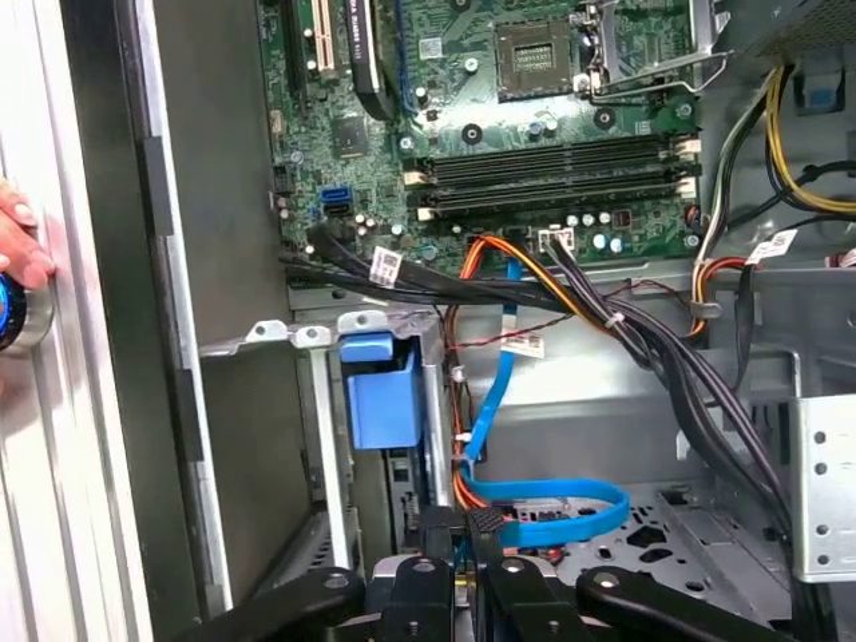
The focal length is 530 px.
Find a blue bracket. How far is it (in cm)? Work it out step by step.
Pixel: (381, 367)
Edge pixels: (379, 333), (384, 448)
Size in the image = √((384 - 379)² + (448 - 333)²) = 115 px
Real size ≈ 4.0 cm
Distance = focal length · real size / size in the image = 530 · 4.0 / 115 = 18.4 cm
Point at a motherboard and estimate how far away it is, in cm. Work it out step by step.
Pixel: (435, 123)
Edge pixels: (272, 136), (696, 136)
Size in the image = 696 - 272 = 424 px
Real size ≈ 24.2 cm
Distance = focal length · real size / size in the image = 530 · 24.2 / 424 = 30.2 cm
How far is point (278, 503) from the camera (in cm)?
28.2
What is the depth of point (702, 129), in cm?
30.2
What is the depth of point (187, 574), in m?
0.18
